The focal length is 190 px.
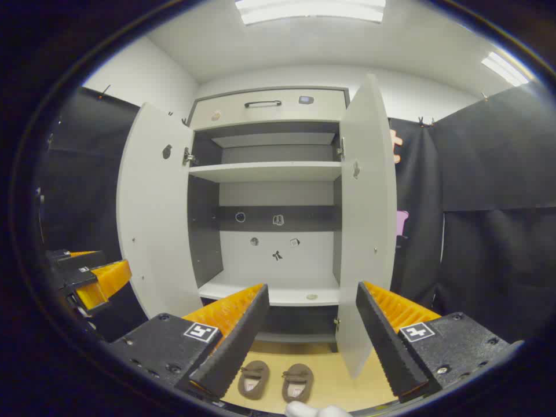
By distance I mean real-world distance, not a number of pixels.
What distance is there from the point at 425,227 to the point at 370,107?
3.427ft

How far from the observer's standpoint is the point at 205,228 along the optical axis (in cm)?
68.1

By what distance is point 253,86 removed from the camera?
126.0 cm

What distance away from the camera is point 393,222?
222 millimetres

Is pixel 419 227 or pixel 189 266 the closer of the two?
pixel 189 266

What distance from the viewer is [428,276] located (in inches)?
33.52

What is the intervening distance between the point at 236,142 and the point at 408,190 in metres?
1.019

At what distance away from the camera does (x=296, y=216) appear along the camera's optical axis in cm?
78.1

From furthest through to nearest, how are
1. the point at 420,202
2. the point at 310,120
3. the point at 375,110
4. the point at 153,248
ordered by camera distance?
the point at 420,202 > the point at 310,120 > the point at 153,248 > the point at 375,110

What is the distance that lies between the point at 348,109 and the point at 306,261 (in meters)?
0.682

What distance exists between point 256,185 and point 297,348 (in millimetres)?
823

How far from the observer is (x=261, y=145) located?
77.2cm

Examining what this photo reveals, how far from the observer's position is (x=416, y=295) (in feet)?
2.855

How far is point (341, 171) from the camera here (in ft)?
1.810

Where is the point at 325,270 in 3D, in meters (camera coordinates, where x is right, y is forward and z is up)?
(0.203, 0.764, -0.314)

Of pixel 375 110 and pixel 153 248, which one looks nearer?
pixel 375 110

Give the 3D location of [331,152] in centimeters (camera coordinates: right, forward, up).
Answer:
(22.6, 75.1, 28.3)

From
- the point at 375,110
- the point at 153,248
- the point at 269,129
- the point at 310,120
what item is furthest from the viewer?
the point at 269,129

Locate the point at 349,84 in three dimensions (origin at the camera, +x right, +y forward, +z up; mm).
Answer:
(515, 1094, 1150)

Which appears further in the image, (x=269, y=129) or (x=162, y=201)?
(x=269, y=129)

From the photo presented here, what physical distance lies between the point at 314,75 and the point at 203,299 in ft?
5.980

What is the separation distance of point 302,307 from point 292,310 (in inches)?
2.01

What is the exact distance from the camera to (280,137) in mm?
674
